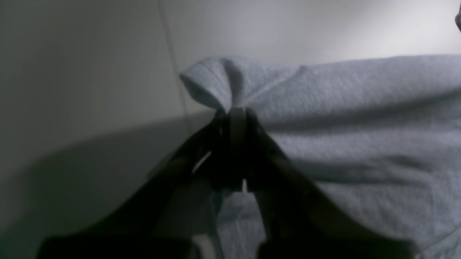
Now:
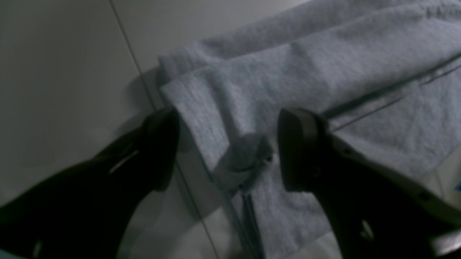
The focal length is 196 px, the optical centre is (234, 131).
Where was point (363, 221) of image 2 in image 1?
on the gripper
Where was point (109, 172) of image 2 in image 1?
on the gripper
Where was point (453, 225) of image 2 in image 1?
on the gripper
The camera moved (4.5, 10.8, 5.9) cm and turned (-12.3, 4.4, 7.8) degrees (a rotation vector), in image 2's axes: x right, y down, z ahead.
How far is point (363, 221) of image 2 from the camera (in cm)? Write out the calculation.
Match in image 1: it moves with the camera, so can't triangulate
Estimated depth ~ 6.4 cm
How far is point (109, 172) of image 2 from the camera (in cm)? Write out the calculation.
Match in image 1: it moves with the camera, so can't triangulate
Estimated depth ~ 6.5 cm
